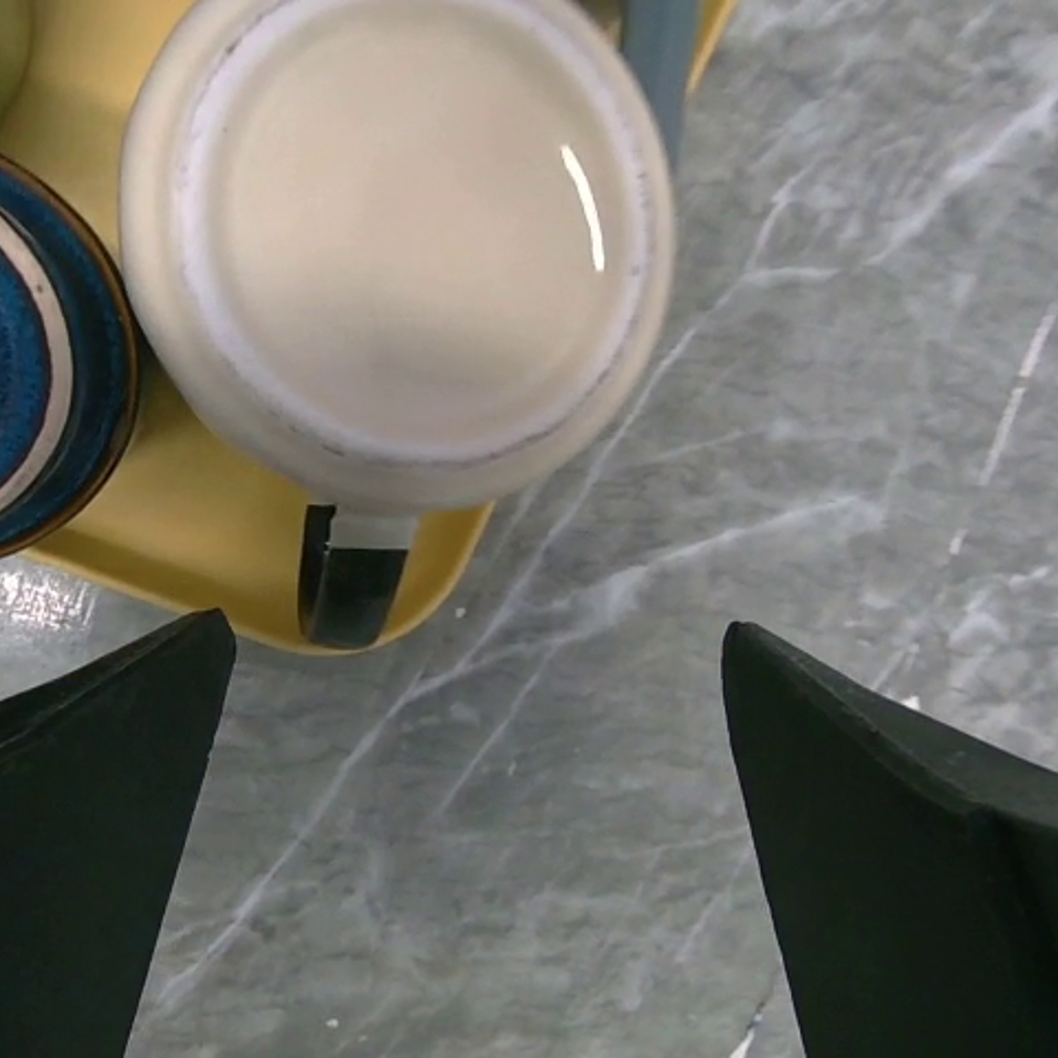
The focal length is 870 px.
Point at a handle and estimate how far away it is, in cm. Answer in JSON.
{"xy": [355, 549], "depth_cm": 14.0}
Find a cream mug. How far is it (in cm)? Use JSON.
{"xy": [400, 232], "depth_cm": 12.1}
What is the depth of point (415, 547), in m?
0.218
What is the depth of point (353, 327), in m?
0.121
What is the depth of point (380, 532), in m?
0.138
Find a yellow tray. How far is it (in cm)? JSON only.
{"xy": [192, 527], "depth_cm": 20.2}
